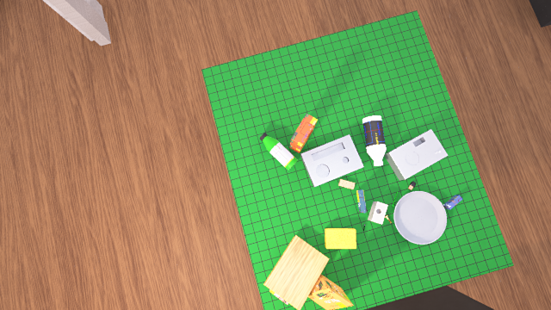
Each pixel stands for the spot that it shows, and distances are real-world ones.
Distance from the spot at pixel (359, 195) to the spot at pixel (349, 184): 5 centimeters
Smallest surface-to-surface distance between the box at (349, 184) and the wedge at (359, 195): 1 centimeter
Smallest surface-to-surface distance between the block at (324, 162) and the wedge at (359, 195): 6 centimeters
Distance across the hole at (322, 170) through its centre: 5 centimeters
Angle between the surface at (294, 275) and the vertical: 74 degrees
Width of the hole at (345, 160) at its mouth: 2 centimeters
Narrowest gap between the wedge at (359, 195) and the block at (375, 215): 1 centimeter
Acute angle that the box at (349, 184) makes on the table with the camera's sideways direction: 15 degrees
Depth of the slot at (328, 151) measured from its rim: 2 centimeters
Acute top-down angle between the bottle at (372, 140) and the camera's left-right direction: 84 degrees
